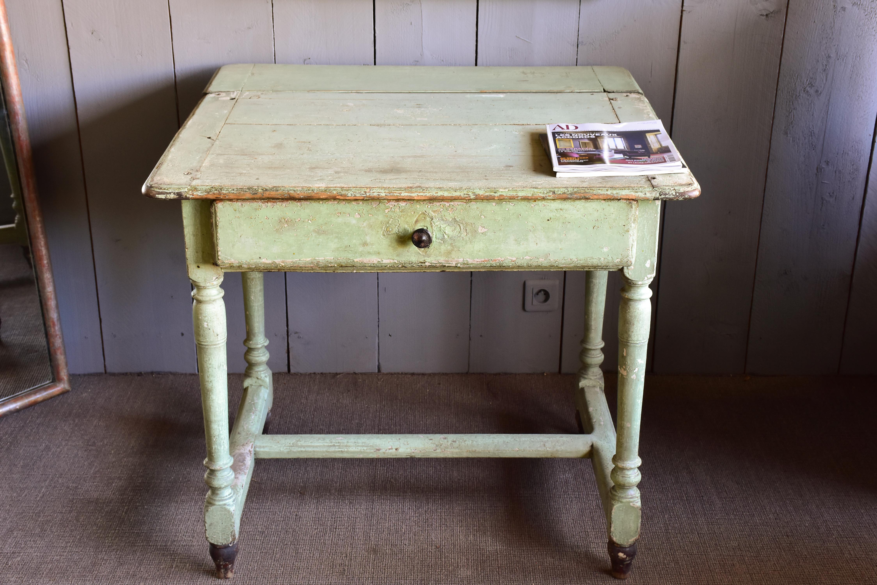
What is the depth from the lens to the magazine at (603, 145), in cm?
134.7
